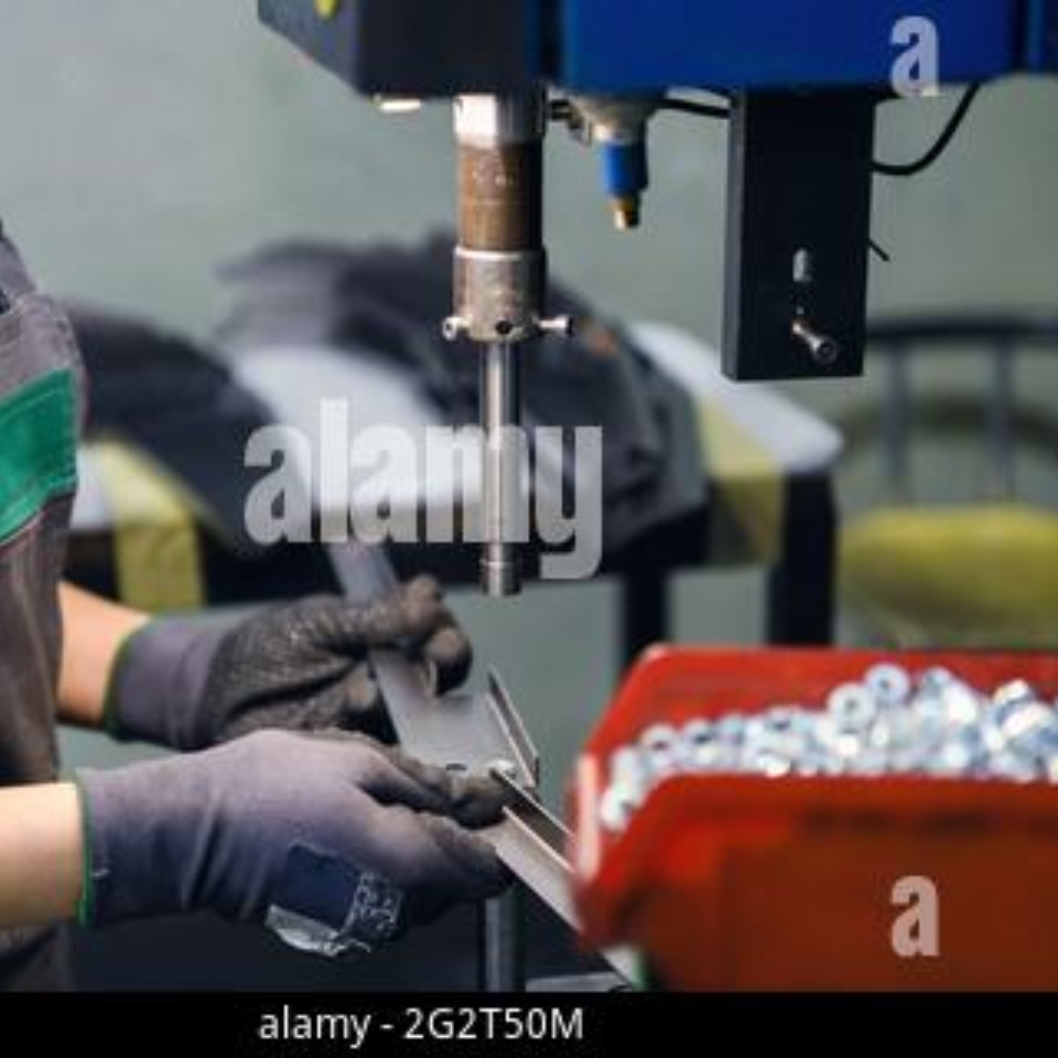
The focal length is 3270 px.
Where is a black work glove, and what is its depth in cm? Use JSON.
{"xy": [289, 838], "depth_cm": 166.4}
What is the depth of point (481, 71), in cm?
140.1
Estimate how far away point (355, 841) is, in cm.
164.9
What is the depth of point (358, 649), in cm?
192.9
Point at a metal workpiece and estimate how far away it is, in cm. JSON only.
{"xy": [474, 752], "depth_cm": 174.0}
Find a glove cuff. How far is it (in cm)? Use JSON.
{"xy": [127, 851], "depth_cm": 168.4}
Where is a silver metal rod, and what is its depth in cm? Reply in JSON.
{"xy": [500, 471], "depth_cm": 156.9}
